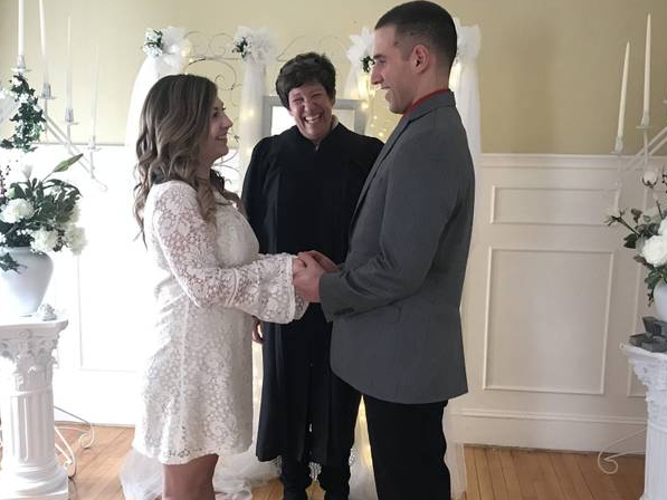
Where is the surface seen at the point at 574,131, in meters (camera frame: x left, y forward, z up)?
(-1.12, 3.59, 0.55)

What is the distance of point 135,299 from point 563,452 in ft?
7.43

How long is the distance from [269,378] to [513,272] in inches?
54.8

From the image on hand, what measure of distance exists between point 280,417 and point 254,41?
5.05 feet

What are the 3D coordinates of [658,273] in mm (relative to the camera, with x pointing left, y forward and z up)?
(-1191, 2823, -88)

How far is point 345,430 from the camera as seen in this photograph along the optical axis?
289 centimetres

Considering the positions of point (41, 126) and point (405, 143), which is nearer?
point (405, 143)

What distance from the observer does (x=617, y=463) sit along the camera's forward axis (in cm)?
363

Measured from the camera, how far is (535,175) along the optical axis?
11.8 feet

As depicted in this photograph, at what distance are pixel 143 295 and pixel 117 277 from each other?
1.02 feet

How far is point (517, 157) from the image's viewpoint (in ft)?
11.8

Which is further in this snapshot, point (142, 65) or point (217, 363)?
point (142, 65)

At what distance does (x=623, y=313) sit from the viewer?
365 cm

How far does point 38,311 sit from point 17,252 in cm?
27

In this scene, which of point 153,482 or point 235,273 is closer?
point 235,273

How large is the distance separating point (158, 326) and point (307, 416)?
1020 mm

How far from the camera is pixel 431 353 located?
1.99 meters

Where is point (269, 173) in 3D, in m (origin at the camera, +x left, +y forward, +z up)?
(0.24, 2.89, 0.29)

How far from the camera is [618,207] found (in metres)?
3.56

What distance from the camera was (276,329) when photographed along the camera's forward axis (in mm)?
2871

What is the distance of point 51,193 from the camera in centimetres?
308
